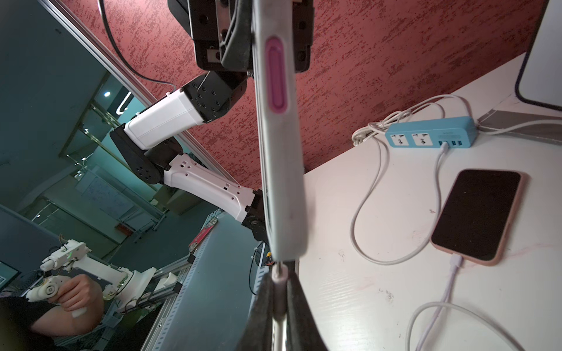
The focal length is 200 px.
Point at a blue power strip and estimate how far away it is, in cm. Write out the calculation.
Pixel: (455, 130)
Endpoints: (431, 120), (431, 147)
Apparent size = 147 - 120 = 27 px
Real size ≈ 5.5 cm
Distance = focal length × real size / apparent size = 200 × 5.5 / 27 = 40.7 cm
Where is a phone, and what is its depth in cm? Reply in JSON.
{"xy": [477, 216], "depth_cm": 29.1}
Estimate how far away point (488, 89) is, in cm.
44.2
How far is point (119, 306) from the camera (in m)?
0.827
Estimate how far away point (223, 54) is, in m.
0.162
